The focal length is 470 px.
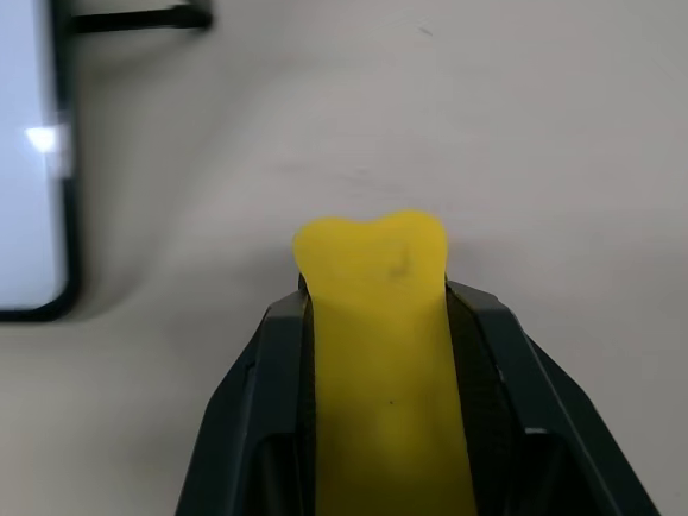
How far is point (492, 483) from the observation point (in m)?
0.068

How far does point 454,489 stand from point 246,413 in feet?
0.126

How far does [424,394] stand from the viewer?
0.084 m

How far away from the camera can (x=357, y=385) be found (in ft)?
0.279

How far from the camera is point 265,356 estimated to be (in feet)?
0.229

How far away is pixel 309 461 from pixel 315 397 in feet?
0.055

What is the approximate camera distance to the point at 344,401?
0.275 feet

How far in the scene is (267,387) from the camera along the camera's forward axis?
6.4 cm

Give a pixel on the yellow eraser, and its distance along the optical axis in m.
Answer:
(380, 369), 0.086 m

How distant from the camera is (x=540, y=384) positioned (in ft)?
0.215

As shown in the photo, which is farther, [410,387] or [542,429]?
[410,387]

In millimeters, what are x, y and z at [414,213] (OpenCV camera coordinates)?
(16, -10, 106)

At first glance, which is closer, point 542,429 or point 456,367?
point 542,429

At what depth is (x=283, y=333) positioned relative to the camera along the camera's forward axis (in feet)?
0.246

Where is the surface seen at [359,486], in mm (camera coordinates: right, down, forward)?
(3, 38, 77)

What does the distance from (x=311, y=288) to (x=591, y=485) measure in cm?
5.6

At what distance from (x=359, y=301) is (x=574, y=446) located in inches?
1.76
